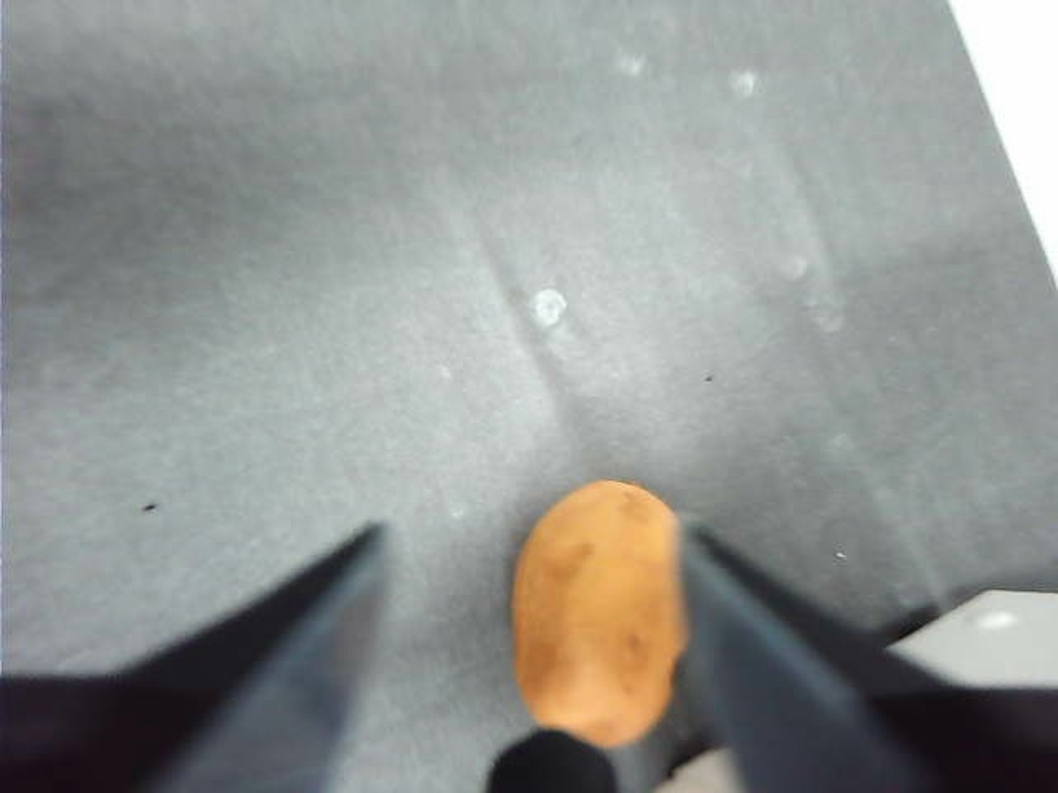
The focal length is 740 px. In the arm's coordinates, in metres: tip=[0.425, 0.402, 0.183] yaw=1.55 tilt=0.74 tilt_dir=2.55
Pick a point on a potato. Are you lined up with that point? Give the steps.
Potato: pixel (600, 623)
Spot straight below the gripper: (343, 551)
Offset right in the picture ≈ 0.077 m
Offset up in the picture ≈ -0.023 m
Picture right, in the arm's axes = (cos(yaw), sin(yaw)) = (cos(1.55), sin(1.55)) = (0.021, 1.000)
Picture up, in the arm's axes = (-sin(yaw), cos(yaw)) = (-1.000, 0.021)
Move = offset right * picture right + offset up * picture up = 0.077 * (0.021, 1.000) + (-0.023) * (-1.000, 0.021) = (0.025, 0.077) m
Goal = tip + move = (0.425, 0.402) + (0.025, 0.077) = (0.450, 0.479) m
Length of the move = sqrt(0.025^2 + 0.077^2) = 0.081 m
Lined up (within 0.02 m)? 0.081 >= 0.02, so no
